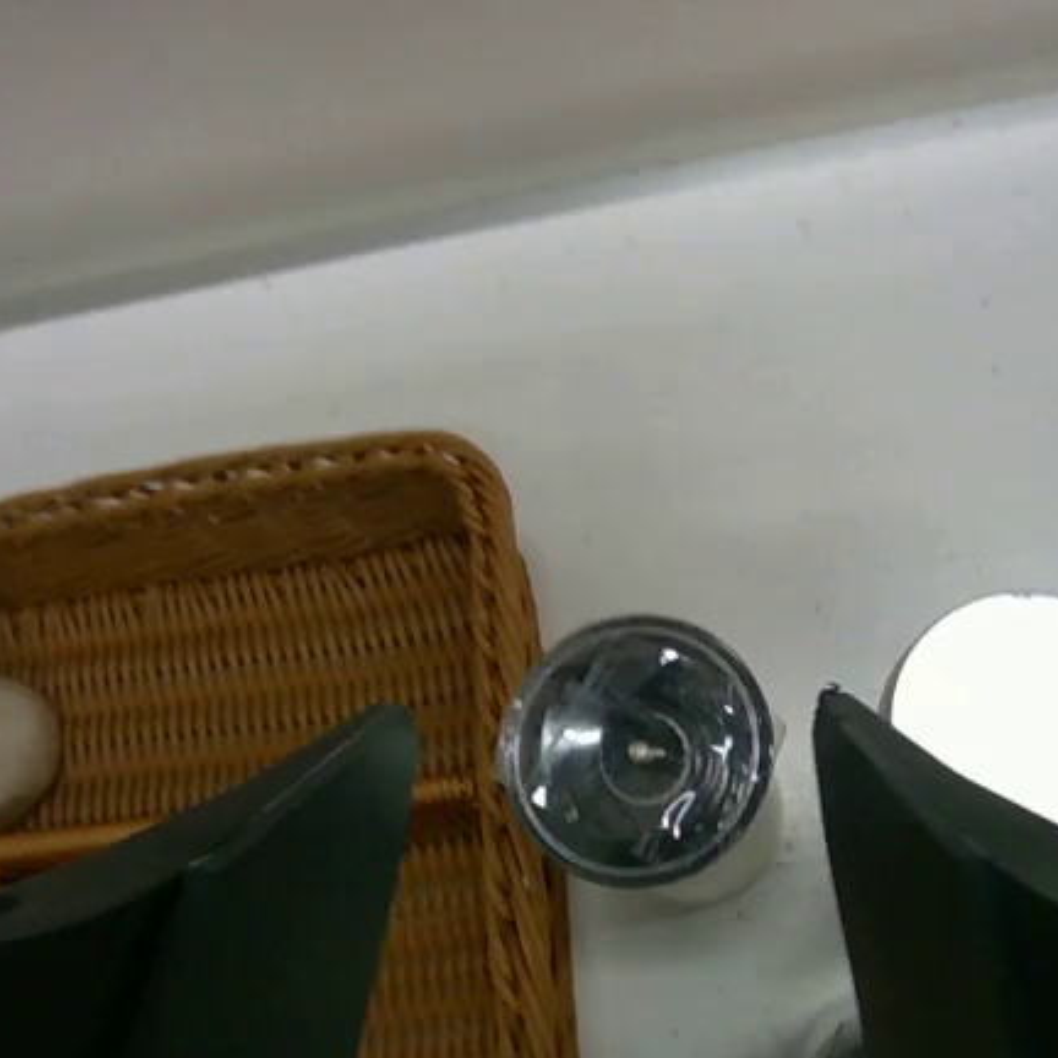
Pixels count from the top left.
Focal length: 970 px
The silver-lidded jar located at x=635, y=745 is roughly 0.06 metres across.
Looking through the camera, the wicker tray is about 0.39 metres away.
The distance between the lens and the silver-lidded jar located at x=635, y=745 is 0.22 metres.
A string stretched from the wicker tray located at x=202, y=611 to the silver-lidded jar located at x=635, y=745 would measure 0.25 metres.
